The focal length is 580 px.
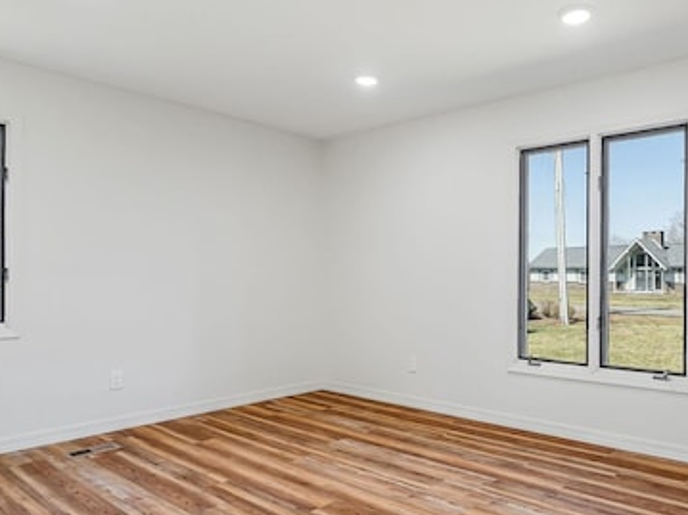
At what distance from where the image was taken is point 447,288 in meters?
4.80

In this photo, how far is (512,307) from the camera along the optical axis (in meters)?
4.30

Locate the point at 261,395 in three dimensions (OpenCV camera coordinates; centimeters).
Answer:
(-71, 127, 547)

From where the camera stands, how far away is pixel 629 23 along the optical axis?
299 centimetres

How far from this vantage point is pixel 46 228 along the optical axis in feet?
14.4

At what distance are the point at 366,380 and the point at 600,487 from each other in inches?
111

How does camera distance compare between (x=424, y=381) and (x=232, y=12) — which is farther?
(x=424, y=381)

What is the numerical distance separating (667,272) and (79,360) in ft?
13.5

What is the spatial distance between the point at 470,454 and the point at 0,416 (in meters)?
3.04

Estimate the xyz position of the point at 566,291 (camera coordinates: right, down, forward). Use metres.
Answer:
(1.66, 0.26, 4.09)

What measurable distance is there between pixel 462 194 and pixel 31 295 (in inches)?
124

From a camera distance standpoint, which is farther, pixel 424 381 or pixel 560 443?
pixel 424 381

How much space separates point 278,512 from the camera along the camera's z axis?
9.53ft

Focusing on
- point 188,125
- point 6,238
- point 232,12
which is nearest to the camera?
point 232,12

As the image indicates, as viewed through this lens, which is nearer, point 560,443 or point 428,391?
point 560,443

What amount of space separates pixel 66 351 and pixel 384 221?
267 cm

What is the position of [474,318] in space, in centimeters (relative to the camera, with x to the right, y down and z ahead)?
(106, 50, 457)

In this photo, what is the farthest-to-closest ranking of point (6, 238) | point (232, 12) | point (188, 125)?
point (188, 125) → point (6, 238) → point (232, 12)

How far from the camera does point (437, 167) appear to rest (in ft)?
16.1

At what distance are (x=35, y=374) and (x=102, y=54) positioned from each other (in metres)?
2.16

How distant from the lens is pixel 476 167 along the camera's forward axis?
4.60m

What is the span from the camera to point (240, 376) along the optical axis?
17.6 feet

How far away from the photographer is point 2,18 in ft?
11.8
